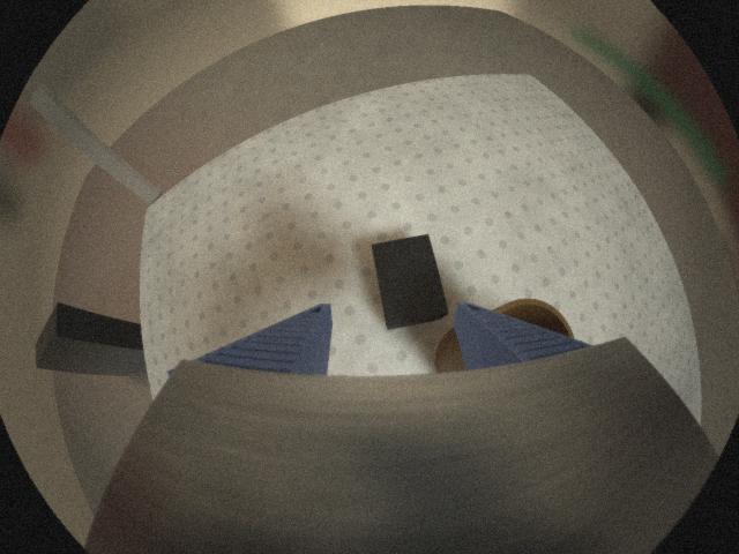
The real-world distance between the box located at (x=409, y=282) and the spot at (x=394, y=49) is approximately 2486 millimetres.
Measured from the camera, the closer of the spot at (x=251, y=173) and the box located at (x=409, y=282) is the box located at (x=409, y=282).
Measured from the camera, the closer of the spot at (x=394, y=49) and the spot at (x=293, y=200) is the spot at (x=293, y=200).
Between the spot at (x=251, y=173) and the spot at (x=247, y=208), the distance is 58 millimetres.
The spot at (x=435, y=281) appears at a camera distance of 178 millimetres.
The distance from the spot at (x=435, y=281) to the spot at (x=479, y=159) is 181 millimetres.
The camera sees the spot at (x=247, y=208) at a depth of 263 millimetres.
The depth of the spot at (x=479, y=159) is 250 millimetres.
